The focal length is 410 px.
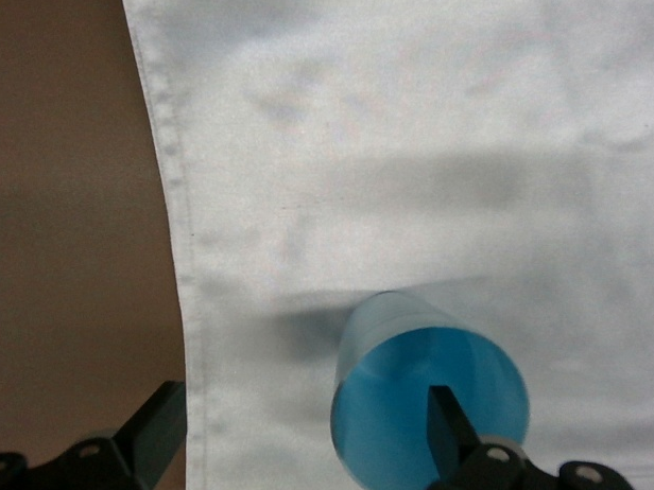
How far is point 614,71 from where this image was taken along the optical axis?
217mm

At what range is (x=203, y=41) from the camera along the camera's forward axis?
0.199 metres

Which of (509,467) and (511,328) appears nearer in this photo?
(509,467)

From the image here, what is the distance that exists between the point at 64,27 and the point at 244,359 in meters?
0.196

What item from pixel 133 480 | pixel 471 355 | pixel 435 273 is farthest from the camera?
pixel 435 273

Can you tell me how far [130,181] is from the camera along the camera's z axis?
8.69 inches

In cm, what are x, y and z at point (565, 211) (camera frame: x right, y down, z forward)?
(13.3, -1.9, 22.7)

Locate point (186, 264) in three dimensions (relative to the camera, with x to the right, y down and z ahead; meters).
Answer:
(-0.077, 0.011, 0.225)

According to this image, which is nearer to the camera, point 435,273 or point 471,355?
point 471,355

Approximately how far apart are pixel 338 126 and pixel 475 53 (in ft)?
0.265

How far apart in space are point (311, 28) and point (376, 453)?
0.201 m

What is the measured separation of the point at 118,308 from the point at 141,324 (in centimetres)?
1.5

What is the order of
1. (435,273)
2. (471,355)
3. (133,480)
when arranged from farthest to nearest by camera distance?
(435,273)
(471,355)
(133,480)

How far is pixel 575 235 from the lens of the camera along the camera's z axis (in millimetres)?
229

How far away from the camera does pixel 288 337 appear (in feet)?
0.755

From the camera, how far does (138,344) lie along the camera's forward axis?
23.2 centimetres

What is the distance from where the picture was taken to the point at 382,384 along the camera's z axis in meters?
0.228

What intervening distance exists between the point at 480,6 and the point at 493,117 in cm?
5.5

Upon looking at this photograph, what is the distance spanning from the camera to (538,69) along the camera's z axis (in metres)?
0.215

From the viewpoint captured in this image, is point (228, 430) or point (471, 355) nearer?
point (471, 355)

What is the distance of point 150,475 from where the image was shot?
0.122 metres

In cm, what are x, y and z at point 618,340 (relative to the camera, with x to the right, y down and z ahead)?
(17.1, 5.6, 23.6)

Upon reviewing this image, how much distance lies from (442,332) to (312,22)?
0.174m
